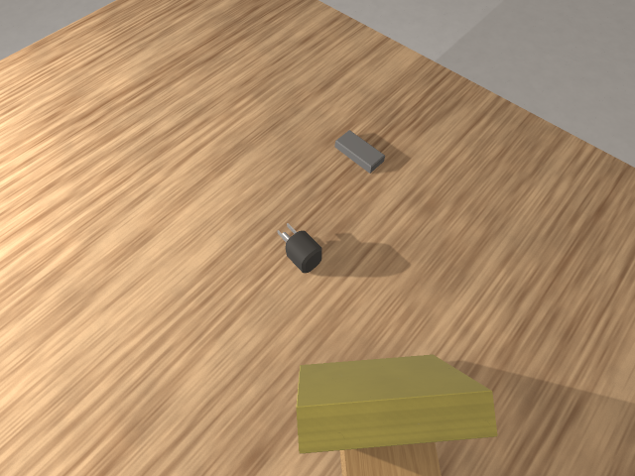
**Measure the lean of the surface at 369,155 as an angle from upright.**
~90°

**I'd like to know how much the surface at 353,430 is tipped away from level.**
~22°

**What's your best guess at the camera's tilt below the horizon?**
~62°

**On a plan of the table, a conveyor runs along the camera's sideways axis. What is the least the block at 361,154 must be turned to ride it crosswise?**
~45°

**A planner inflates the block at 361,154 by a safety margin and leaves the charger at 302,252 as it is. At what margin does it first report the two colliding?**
~5 in

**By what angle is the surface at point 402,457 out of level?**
~0°

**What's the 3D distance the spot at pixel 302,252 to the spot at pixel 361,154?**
~6 in

